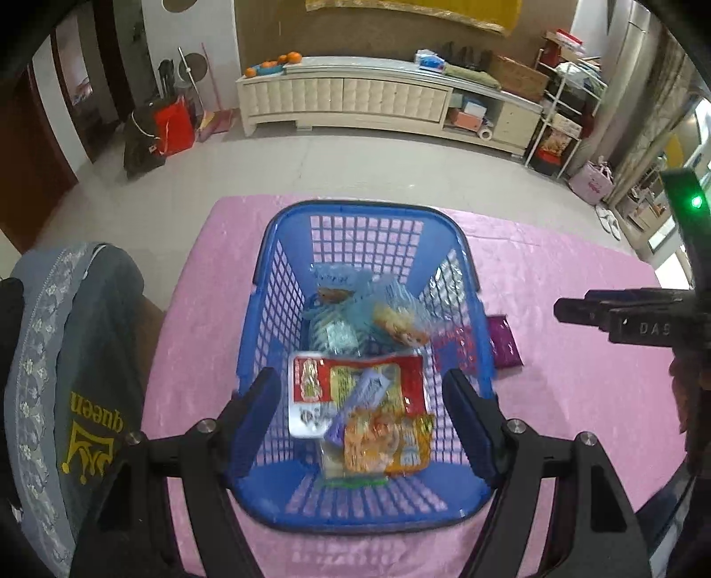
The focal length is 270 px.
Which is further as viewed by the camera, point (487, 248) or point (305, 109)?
point (305, 109)

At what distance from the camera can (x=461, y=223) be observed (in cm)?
40.1

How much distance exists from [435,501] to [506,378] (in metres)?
0.196

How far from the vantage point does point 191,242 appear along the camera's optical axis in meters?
0.911

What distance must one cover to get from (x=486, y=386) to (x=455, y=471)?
0.239 feet

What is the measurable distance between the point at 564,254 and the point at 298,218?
46.4cm

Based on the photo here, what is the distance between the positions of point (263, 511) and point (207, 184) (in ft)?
4.440

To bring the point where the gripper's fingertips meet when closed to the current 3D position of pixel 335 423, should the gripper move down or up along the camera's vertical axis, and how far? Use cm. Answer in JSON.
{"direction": "down", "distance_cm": 6.9}

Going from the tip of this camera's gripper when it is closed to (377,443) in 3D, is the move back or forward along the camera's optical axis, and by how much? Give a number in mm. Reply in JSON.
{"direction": "forward", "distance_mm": 79}

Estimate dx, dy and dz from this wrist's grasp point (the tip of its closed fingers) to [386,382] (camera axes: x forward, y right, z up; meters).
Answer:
(0.105, 0.024, -0.039)

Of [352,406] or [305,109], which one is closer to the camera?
[352,406]

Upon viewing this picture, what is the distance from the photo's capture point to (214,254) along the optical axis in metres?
0.345

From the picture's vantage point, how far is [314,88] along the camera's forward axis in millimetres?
1056

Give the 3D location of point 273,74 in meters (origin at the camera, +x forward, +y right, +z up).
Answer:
(0.971, -0.432, 1.129)

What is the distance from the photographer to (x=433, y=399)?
0.241 m

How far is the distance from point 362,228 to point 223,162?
52.07 inches

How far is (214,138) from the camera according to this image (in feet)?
4.239

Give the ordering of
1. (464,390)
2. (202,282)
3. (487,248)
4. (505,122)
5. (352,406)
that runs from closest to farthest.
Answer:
(464,390) → (352,406) → (202,282) → (487,248) → (505,122)

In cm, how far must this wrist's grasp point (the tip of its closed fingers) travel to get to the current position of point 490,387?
9.6

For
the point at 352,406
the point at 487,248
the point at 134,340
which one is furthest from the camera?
the point at 134,340

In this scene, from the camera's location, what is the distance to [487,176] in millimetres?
1199

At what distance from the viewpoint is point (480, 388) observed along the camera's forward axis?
16.3cm

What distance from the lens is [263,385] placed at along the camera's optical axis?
9.5 cm

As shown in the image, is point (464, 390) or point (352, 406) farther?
point (352, 406)

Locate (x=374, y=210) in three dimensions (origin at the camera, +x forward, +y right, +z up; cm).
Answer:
(23.2, 1.3, 7.9)

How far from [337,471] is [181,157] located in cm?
175.9

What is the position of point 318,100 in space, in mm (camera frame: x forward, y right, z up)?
(1121, -212, 1024)
